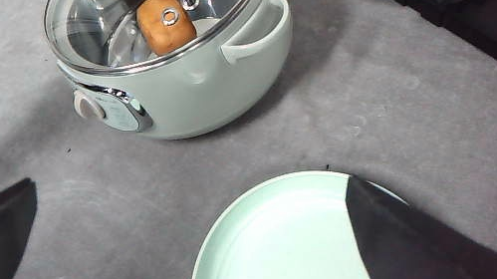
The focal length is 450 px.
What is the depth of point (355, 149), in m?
0.415
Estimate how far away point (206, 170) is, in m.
0.456
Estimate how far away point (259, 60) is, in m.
0.410
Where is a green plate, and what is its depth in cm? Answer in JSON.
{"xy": [279, 261], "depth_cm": 37.4}
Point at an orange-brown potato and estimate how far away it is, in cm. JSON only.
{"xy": [164, 39], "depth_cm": 46.1}
